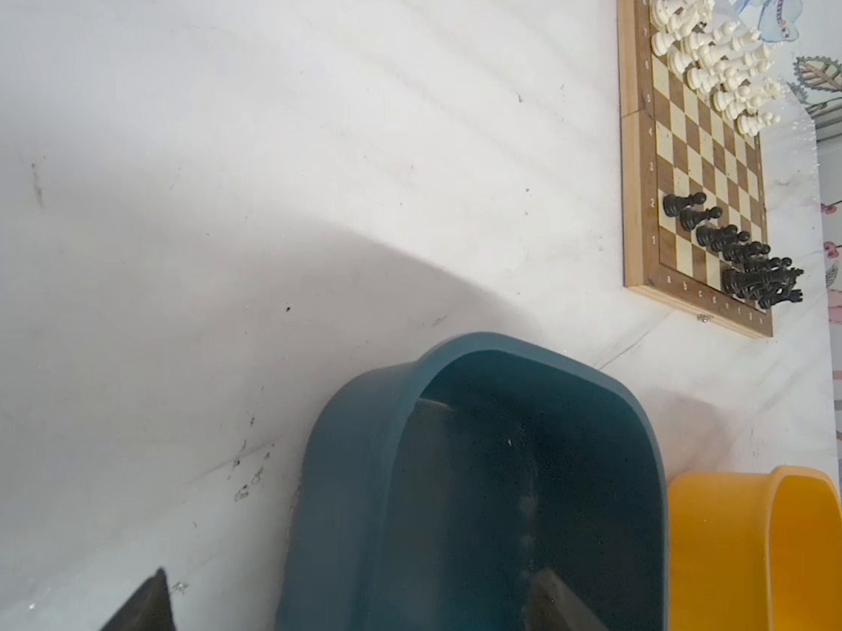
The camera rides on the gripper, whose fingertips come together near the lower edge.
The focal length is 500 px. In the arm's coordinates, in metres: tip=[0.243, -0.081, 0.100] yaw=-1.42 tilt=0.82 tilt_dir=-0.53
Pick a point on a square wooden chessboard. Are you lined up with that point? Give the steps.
Square wooden chessboard: pixel (684, 151)
Spot straight below the gripper: (195, 515)
Offset right in the picture ≈ 0.368 m
Offset up in the picture ≈ 0.212 m
Picture right, in the arm's axes = (cos(yaw), sin(yaw)) = (cos(-1.42), sin(-1.42)) = (0.150, -0.989)
Picture up, in the arm's axes = (-sin(yaw), cos(yaw)) = (0.989, 0.150)
Move = offset right * picture right + offset up * picture up = 0.368 * (0.150, -0.989) + 0.212 * (0.989, 0.150) = (0.265, -0.332) m
Goal = tip + move = (0.243, -0.081) + (0.265, -0.332) = (0.508, -0.413) m
Length of the move = sqrt(0.265^2 + (-0.332)^2) = 0.425 m
Lined up (within 0.02 m)? 0.425 >= 0.02, so no
